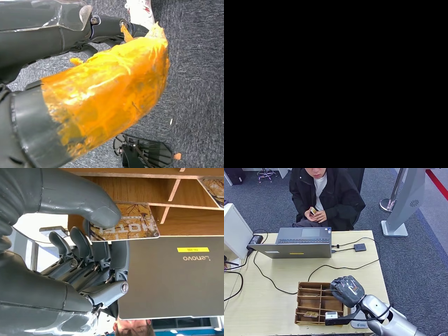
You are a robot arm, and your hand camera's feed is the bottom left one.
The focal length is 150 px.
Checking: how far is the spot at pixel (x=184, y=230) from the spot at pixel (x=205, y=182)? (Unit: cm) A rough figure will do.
6 cm

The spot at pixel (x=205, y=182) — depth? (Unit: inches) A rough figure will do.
4 in

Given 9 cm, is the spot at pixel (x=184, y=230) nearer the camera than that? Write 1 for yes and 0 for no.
0

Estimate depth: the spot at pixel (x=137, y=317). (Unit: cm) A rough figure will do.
24 cm

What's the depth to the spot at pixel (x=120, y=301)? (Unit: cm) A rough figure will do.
26 cm

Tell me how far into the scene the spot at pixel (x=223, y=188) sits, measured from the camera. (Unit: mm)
106 mm

